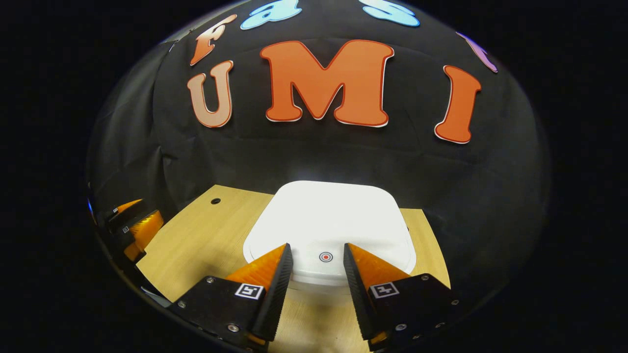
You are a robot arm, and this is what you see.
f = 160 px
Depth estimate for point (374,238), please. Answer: I'd say 0.158 m.
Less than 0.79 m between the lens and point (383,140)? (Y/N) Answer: Y
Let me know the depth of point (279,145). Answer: About 0.458 m.
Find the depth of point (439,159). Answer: Roughly 0.351 m.
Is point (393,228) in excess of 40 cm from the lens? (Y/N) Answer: N
